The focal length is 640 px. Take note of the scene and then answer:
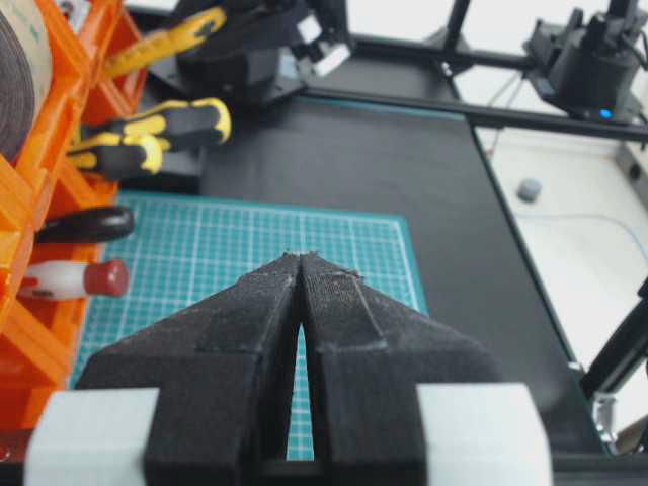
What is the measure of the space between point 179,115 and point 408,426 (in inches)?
13.99

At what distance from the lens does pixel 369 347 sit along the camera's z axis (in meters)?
0.077

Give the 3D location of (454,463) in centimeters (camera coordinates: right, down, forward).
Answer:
(1.4, 2.2, 6.2)

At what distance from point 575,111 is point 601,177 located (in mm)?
1467

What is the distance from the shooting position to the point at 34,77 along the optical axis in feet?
0.771

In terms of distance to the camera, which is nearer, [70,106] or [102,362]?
[102,362]

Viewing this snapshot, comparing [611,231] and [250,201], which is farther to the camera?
[611,231]

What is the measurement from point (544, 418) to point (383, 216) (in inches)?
9.56

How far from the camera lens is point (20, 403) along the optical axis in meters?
0.274

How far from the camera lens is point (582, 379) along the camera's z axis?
53.1 centimetres

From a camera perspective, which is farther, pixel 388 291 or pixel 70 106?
pixel 388 291

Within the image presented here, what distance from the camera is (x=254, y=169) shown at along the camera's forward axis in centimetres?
66.2

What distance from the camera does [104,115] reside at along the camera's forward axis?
41.8cm

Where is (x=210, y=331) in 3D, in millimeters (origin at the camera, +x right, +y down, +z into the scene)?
(-14, 13, 88)

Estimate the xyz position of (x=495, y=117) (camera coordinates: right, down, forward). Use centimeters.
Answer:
(23.5, -15.5, 82.6)

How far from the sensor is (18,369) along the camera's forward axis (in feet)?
0.897

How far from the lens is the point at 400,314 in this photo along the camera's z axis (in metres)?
0.098

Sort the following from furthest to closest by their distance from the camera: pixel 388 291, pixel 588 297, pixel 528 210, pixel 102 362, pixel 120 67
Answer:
1. pixel 528 210
2. pixel 588 297
3. pixel 388 291
4. pixel 120 67
5. pixel 102 362

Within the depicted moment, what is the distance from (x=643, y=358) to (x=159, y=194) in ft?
1.416

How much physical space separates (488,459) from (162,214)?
545 mm

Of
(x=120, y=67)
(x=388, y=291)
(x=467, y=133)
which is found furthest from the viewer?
(x=467, y=133)

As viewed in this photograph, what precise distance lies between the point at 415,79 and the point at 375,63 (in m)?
0.062

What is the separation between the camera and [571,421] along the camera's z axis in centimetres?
49.8
